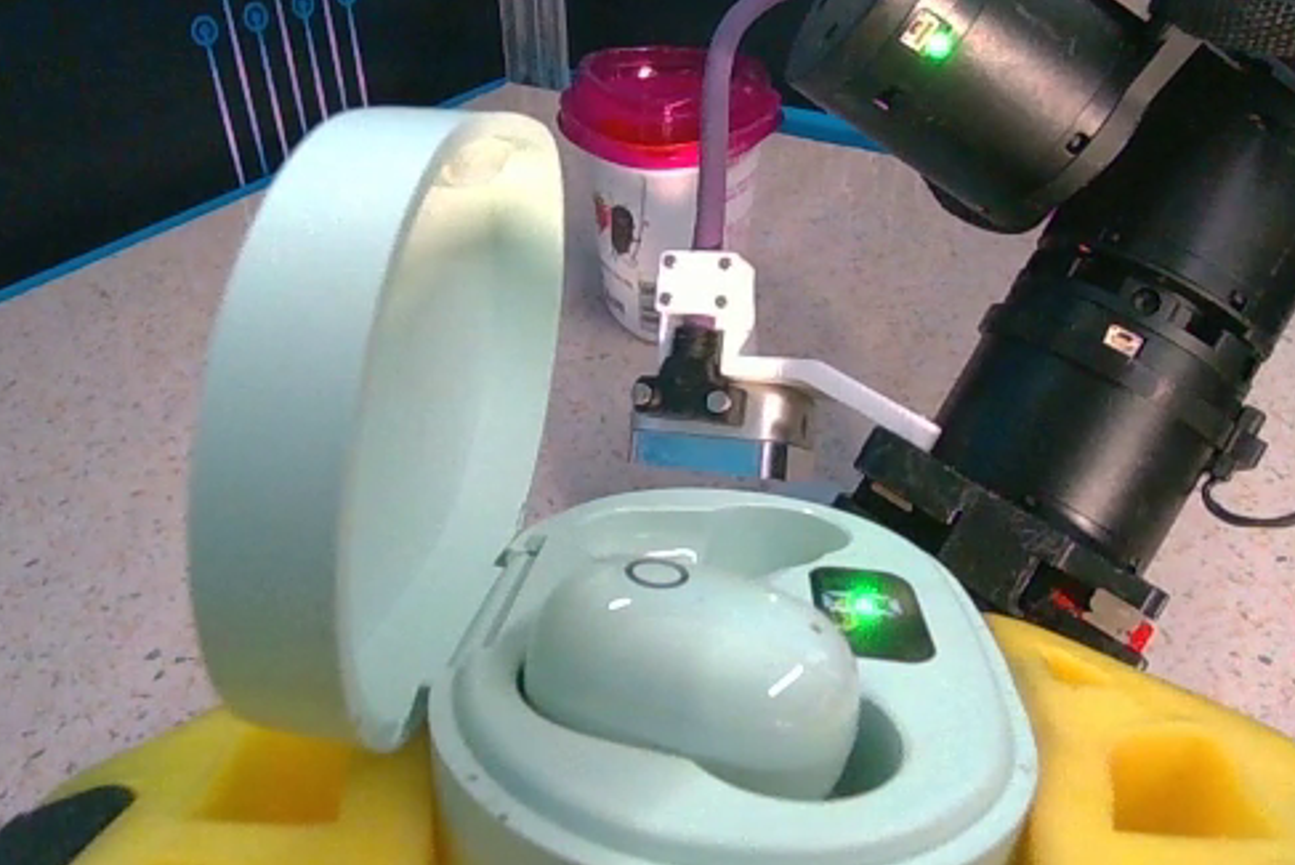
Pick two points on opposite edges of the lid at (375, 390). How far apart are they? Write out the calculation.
Real size ≈ 3.5 cm
Edge pixels: (311, 732), (428, 109)
Size in pixels = √((428 − 311)² + (732 − 109)²) = 634 px
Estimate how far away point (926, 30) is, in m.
0.19
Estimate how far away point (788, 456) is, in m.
0.24
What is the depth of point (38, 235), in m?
0.54
